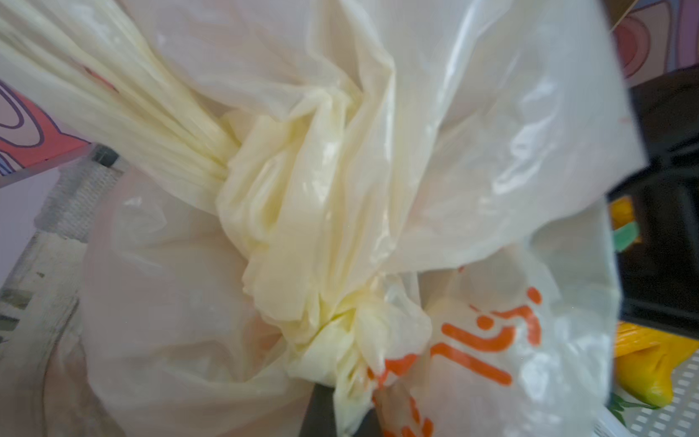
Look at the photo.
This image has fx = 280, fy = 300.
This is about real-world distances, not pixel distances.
measured distance the spot at x=148, y=87 to the spot at x=669, y=369 = 444 mm
farther object (the spot at x=44, y=157 | the spot at x=670, y=300) = The spot at x=44, y=157
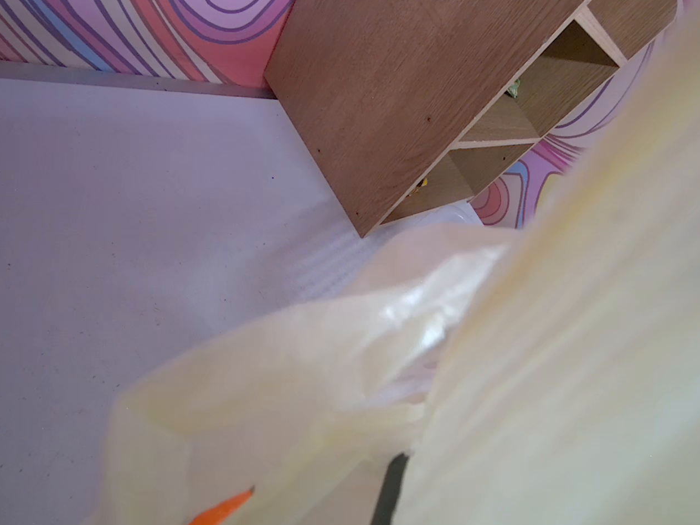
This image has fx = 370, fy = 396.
measured distance the spot at x=111, y=320 to the spot at x=370, y=157 = 296 mm
farther object (the spot at x=12, y=133 | the spot at x=18, y=441) = The spot at x=12, y=133
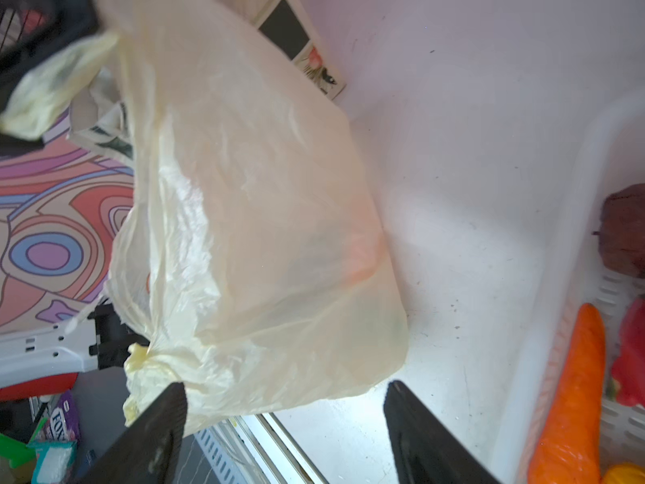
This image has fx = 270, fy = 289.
measured distance the spot at x=63, y=445 to the spot at x=420, y=273 = 781 mm
farther object (the spot at x=459, y=212 | the spot at x=585, y=190) = The spot at x=459, y=212
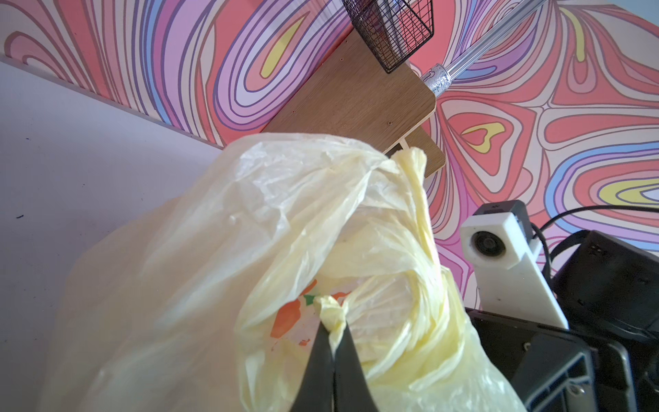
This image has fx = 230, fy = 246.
measured distance the spot at x=483, y=398 to the spot at x=299, y=381 = 81 mm
farther object (the spot at x=437, y=181 | the spot at x=167, y=117) = The spot at x=437, y=181
